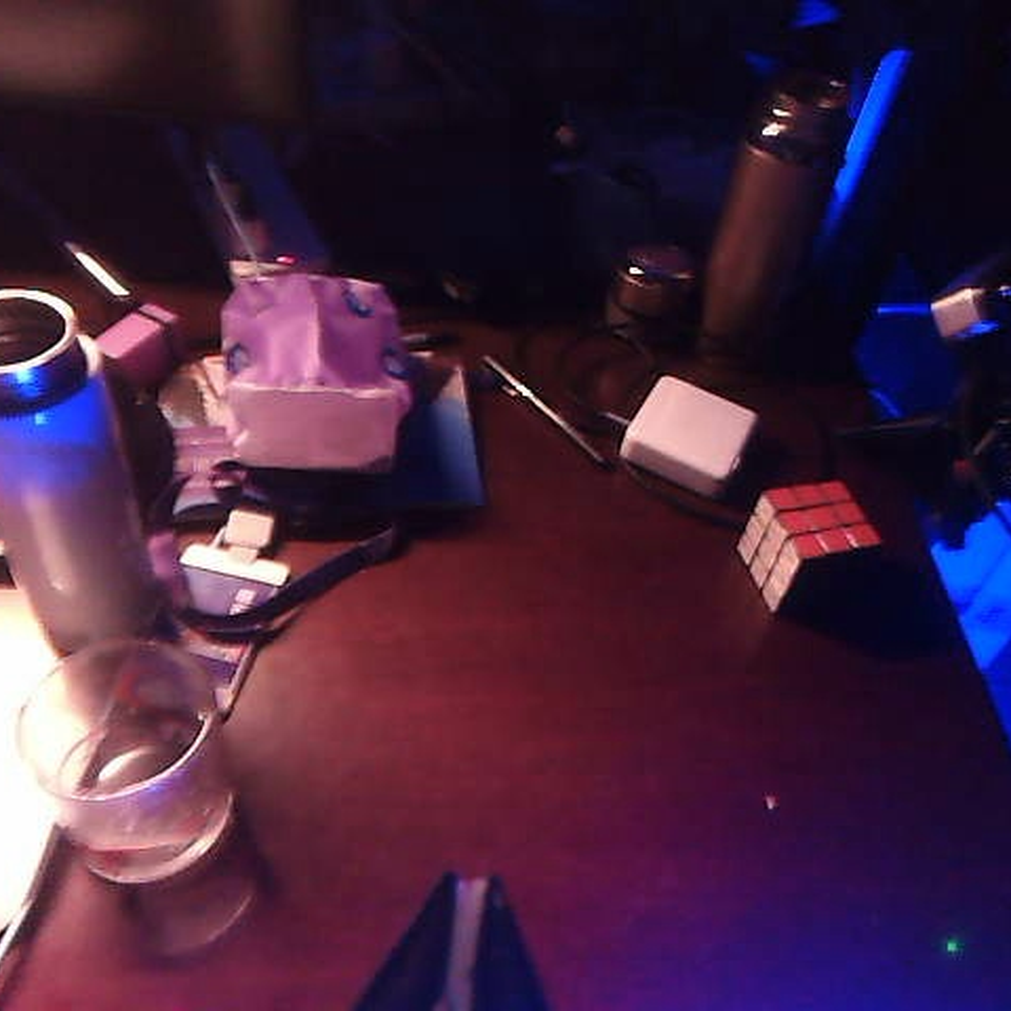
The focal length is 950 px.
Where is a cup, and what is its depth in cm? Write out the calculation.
Position in the image: (119, 727)
Endpoints: (80, 651), (196, 862)
Size in pixels = √((196 - 80)² + (862 - 651)²) = 241 px
Physical size ≈ 11.2 cm
Distance = focal length × physical size / size in pixels = 950 × 11.2 / 241 = 44.1 cm
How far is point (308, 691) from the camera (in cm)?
53.2
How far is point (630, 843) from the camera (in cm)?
49.8
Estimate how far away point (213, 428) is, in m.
0.64
